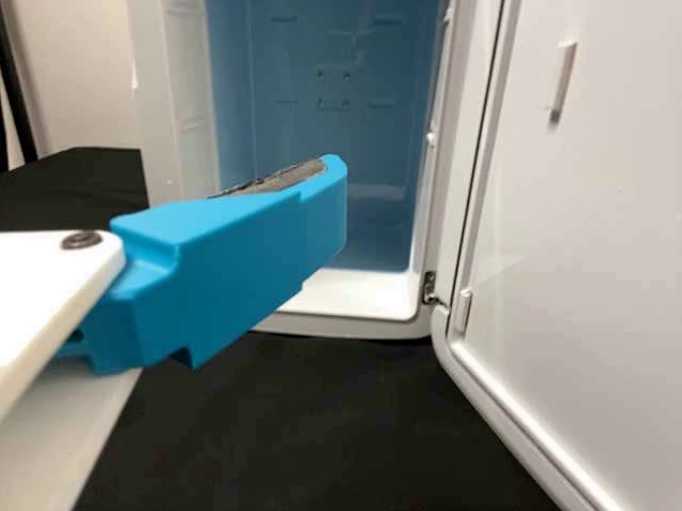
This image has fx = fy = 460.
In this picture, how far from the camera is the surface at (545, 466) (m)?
Maybe 0.294 m.
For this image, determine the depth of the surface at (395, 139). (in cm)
55.8 cm from the camera.
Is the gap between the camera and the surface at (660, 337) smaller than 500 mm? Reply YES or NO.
YES
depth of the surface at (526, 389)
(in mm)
308 mm, roughly.
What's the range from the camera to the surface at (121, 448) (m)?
Roughly 0.330 m.
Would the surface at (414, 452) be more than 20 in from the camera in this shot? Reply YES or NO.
NO
